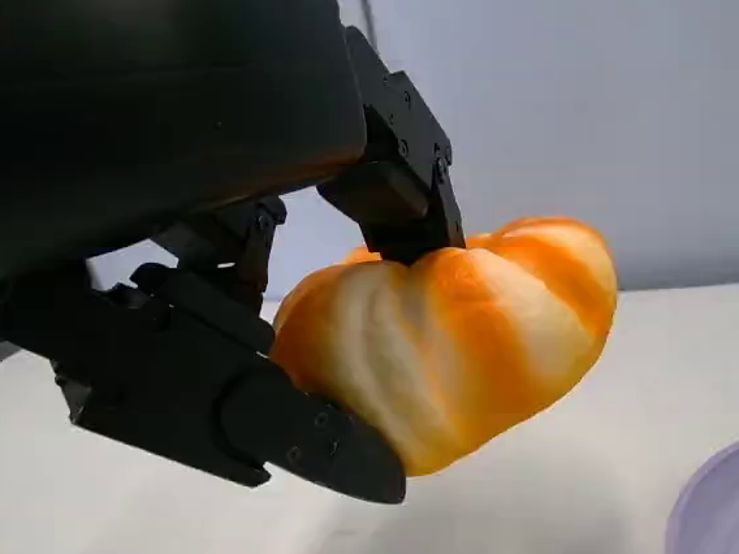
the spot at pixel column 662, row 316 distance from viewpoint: 38.0 cm
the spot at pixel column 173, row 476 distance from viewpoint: 31.8 cm
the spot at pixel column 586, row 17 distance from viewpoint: 37.7 cm
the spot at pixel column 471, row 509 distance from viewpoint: 24.5 cm
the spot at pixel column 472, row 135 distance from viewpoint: 43.6 cm
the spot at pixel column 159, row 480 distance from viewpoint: 31.7 cm
